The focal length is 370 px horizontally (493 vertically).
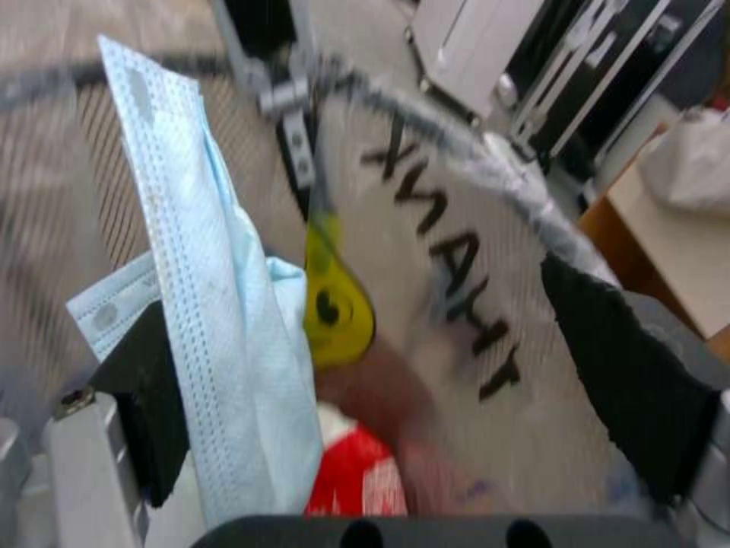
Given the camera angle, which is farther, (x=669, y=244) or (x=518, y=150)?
(x=518, y=150)

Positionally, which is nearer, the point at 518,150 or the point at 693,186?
the point at 693,186

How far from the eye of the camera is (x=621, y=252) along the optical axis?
1.02m

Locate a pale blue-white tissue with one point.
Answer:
(229, 326)

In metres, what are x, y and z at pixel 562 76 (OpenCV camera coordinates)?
(0.900, -0.680, 1.690)

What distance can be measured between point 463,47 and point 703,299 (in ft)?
3.66

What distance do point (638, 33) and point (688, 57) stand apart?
39.5 cm

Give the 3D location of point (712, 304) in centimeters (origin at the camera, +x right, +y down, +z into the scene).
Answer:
(64.2, 4.1, 68.6)

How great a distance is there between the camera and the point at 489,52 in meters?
1.52

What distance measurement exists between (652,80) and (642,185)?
1.43 m

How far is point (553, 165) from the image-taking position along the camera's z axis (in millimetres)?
1982

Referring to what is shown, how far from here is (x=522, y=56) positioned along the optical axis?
219.7 cm

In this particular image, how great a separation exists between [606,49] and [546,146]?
372mm

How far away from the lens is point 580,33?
162.1 centimetres

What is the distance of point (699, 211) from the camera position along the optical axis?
70.7 cm

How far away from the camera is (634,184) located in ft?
2.79

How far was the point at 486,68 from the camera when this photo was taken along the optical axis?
1.55 meters
